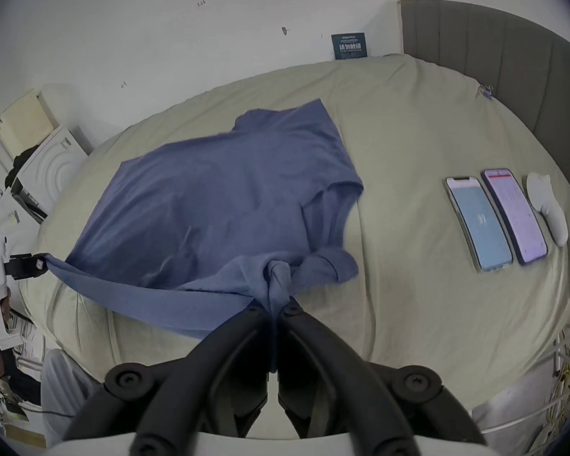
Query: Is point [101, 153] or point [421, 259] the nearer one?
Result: Point [421, 259], I think.
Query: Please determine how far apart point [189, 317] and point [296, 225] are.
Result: Looks like 6.2 inches.
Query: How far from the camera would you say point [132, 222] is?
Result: 12.8 inches.
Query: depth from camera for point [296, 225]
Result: 9.8 inches from the camera.
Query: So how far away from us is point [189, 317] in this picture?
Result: That's 6.3 inches.
